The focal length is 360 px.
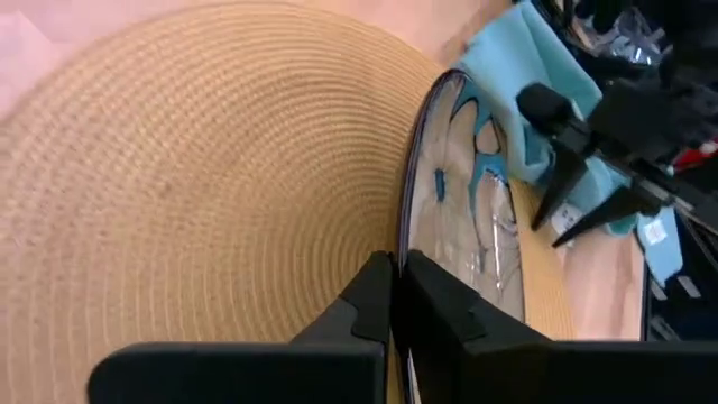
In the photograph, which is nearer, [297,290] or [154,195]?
[154,195]

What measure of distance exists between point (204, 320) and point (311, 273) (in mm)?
55

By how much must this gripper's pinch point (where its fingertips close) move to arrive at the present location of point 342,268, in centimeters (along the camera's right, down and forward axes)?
(-2.1, 1.5, 8.9)

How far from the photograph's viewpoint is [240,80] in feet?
0.649

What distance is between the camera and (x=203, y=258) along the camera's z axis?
161mm

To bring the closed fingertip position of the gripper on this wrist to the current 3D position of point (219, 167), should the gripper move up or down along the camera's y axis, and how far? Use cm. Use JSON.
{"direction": "up", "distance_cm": 3.8}

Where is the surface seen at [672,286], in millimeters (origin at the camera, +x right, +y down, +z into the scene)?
(487, 127, 563)

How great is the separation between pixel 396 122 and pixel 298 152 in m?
0.086

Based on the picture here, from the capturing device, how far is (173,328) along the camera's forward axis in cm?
14.6

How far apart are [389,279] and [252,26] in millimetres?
193

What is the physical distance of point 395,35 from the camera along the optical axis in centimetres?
29.7

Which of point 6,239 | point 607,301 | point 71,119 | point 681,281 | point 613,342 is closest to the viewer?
point 613,342

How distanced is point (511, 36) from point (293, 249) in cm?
34.1

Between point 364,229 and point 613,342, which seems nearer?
point 613,342

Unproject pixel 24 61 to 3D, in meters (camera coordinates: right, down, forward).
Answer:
(-0.138, -0.059, 0.147)

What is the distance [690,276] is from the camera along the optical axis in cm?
54.5

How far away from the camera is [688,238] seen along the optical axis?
0.526 m

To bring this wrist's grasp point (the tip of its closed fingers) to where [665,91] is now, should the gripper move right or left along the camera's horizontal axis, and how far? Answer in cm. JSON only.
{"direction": "right", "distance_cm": 19.7}

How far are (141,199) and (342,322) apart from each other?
0.426 ft

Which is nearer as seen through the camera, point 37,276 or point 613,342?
point 613,342

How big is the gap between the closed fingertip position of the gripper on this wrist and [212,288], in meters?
0.092

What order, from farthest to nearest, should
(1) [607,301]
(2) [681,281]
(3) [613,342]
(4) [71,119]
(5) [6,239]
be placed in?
(2) [681,281], (1) [607,301], (4) [71,119], (5) [6,239], (3) [613,342]

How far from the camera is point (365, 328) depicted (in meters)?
0.061

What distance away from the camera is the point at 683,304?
0.570m

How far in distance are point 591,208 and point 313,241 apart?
267 mm

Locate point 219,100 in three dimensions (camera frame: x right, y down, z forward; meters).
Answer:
(-0.074, -0.054, 0.187)

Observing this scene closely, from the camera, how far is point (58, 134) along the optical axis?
144 mm
